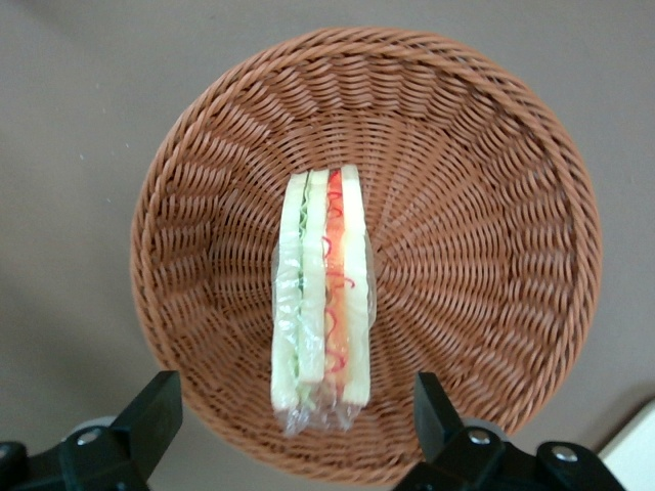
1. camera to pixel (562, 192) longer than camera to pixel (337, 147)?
No.
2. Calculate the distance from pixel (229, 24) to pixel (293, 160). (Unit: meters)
0.103 m.
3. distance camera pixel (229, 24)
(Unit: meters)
0.274 m.
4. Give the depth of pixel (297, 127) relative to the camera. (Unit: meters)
0.277 m.
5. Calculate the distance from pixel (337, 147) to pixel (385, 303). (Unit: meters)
0.119 m.
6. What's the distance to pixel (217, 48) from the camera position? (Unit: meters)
0.277 m.
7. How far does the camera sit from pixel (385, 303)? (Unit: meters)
0.299 m.
